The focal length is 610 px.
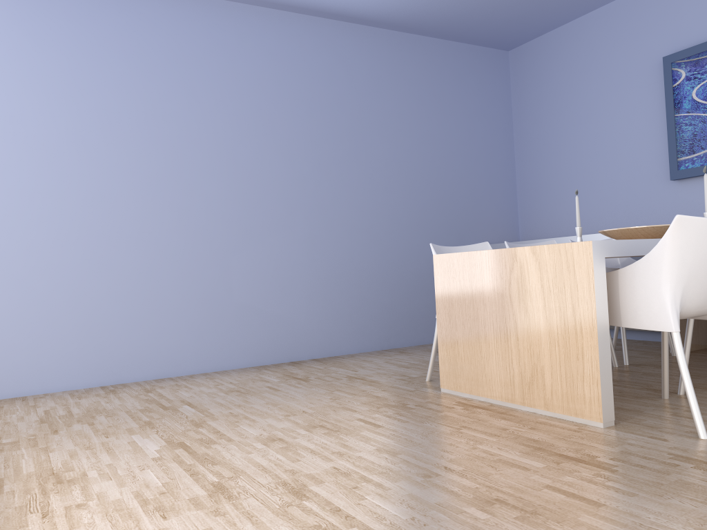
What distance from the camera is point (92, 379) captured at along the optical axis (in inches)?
155

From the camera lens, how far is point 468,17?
5.04 metres

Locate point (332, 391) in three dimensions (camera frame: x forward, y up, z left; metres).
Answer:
(3.37, -0.70, 0.12)

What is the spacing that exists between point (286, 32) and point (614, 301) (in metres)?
3.37

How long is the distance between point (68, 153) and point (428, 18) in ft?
9.77

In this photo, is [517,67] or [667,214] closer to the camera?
[667,214]

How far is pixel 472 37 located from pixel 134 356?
12.9 feet

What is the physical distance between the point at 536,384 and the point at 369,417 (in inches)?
29.1

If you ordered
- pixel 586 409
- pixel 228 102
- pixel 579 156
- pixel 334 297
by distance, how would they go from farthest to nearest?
pixel 579 156, pixel 334 297, pixel 228 102, pixel 586 409

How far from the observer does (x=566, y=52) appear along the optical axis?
5.29 meters

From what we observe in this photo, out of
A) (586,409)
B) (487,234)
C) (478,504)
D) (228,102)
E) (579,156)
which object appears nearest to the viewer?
(478,504)

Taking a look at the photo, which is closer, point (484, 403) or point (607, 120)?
point (484, 403)

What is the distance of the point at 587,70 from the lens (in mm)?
5112

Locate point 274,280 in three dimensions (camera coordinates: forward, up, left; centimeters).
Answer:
(460, -12, 59)

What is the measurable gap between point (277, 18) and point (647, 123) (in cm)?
294

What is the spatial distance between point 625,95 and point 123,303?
4.07 m

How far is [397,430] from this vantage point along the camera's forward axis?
2471 mm

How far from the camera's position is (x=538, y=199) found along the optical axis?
18.5 ft

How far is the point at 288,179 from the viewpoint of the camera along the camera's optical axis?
4.69 m

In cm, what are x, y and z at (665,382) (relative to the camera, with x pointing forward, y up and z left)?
(275, -53, -140)

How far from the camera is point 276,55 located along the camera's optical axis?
15.3ft

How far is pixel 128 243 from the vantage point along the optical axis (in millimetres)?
4090

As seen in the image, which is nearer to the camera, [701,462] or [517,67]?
[701,462]
